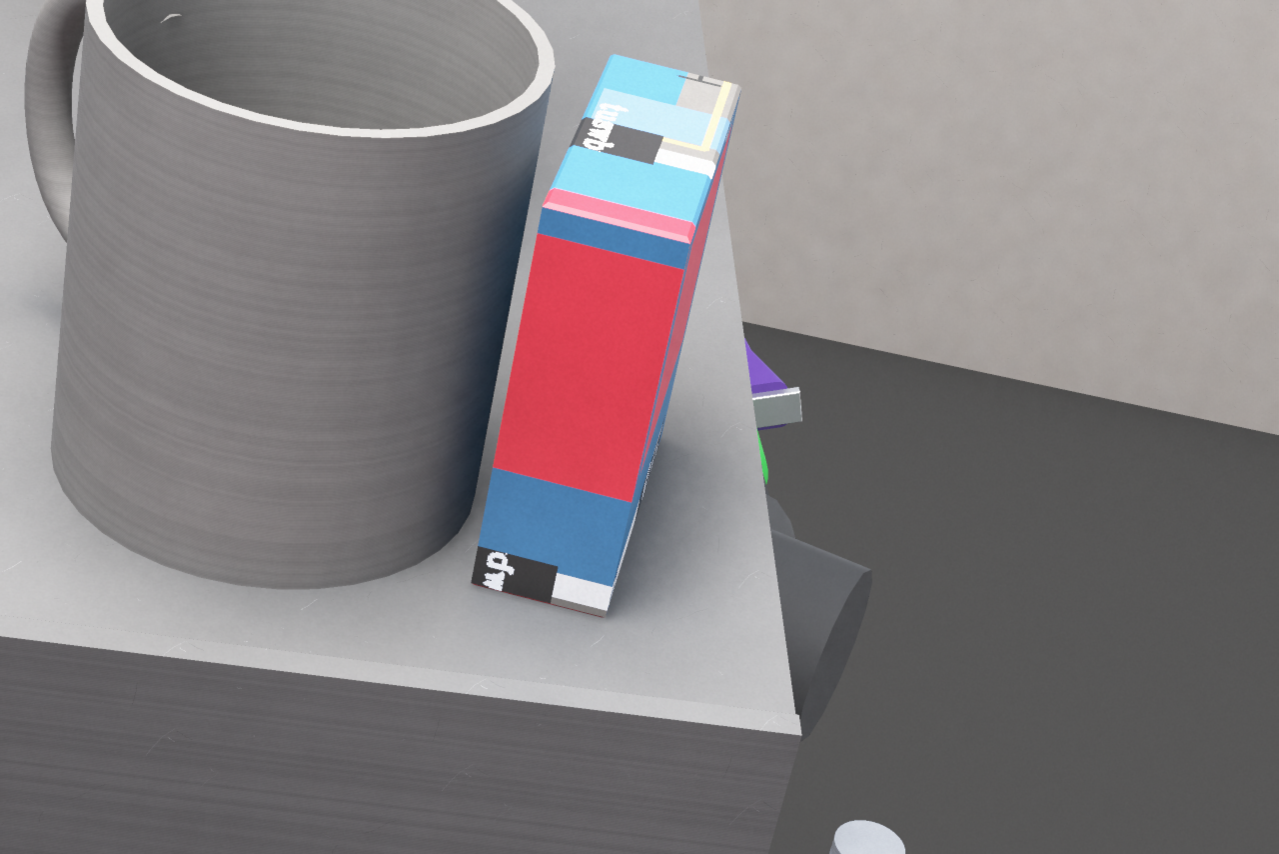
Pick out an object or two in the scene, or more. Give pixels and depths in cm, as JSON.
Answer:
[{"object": "mug", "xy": [283, 270], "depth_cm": 46.4}]

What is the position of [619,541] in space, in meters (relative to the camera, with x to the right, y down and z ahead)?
(-0.004, 0.022, 0.504)

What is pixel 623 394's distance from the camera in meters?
0.487

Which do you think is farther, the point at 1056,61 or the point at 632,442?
the point at 1056,61

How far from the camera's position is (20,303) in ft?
1.875

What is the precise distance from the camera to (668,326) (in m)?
0.478

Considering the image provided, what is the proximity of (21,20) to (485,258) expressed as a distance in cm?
25.5

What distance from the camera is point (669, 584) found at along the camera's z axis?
52.9 cm

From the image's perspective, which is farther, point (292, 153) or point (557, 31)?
point (557, 31)

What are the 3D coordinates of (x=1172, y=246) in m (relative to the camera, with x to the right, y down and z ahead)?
(0.776, -0.262, 3.777)

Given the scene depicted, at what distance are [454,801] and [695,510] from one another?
90 millimetres

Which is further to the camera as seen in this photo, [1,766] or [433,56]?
[433,56]

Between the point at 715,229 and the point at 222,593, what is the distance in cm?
20.9

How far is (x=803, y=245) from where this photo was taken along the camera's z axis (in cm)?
383.2

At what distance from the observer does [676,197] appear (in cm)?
48.1

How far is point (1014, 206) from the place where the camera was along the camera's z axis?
3767 millimetres

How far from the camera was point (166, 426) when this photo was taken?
487 millimetres

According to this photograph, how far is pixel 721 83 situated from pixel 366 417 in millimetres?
104
